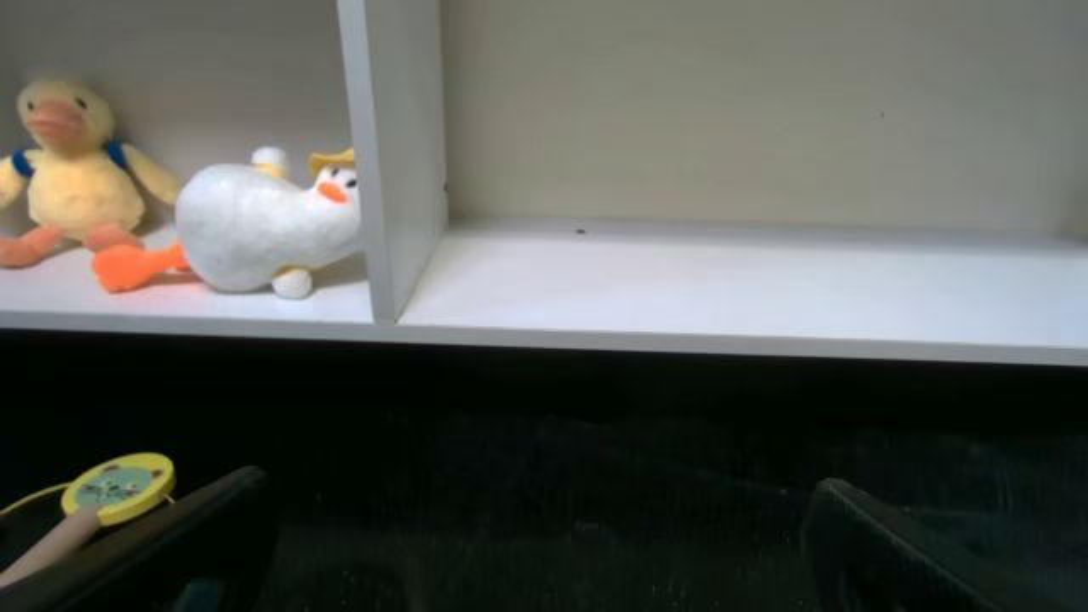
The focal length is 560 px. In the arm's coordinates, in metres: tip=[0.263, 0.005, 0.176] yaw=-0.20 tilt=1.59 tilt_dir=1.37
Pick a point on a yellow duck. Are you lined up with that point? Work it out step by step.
Yellow duck: pixel (85, 198)
Spot straight below the gripper: below the image
Gap right in the image: about -0.316 m
Gap up in the image: about 0.289 m
Image right, in the arm's axes = (cos(yaw), sin(yaw)) = (cos(-0.20), sin(-0.20)) = (0.980, -0.199)
Image up, in the arm's axes = (-sin(yaw), cos(yaw)) = (0.199, 0.980)
Move = gap right * image right + gap up * image up = -0.316 * (0.980, -0.199) + 0.289 * (0.199, 0.980) = (-0.252, 0.346) m
Goal = tip + move = (0.263, 0.005) + (-0.252, 0.346) = (0.011, 0.351) m
Distance to move = sqrt((-0.252)^2 + 0.346^2) = 0.428 m
Lined up (within 0.02 m)? 0.428 >= 0.02, so no
